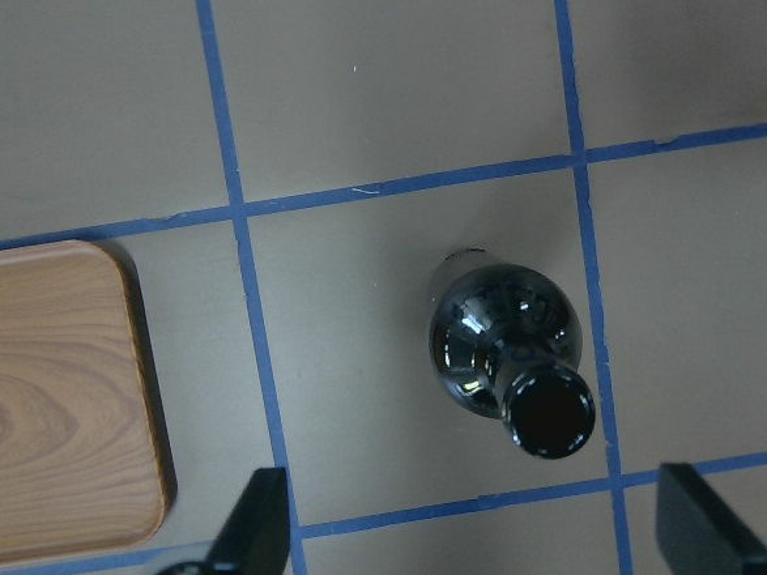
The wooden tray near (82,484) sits 44.2 cm from the camera.
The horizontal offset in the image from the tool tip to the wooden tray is 26.2 cm to the left.
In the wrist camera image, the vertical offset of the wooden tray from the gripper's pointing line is 13.5 cm down.
